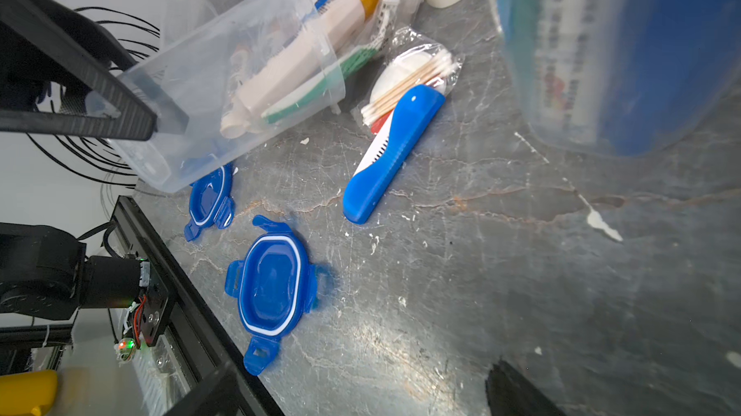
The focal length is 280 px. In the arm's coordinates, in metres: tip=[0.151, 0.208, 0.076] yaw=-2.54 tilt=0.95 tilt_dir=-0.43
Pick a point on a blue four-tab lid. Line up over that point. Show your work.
Blue four-tab lid: at (271, 282)
Spot straight below the gripper: (440, 354)
Error right in the image: about -0.147 m
Error up in the image: about 0.042 m
Image right, in the arm's axes = (cos(yaw), sin(yaw)) = (cos(-2.54), sin(-2.54)) = (-0.824, -0.566)
Image up, in the arm's axes = (-sin(yaw), cos(yaw)) = (0.566, -0.824)
Move = error right * image right + error up * image up = -0.147 * (-0.824, -0.566) + 0.042 * (0.566, -0.824) = (0.145, 0.049) m
Target = tip + move = (0.151, 0.208) + (0.145, 0.049) = (0.296, 0.257) m
Length of the move = sqrt(0.145^2 + 0.049^2) = 0.153 m
Already lined up (within 0.02 m)? 0.153 >= 0.02, so no
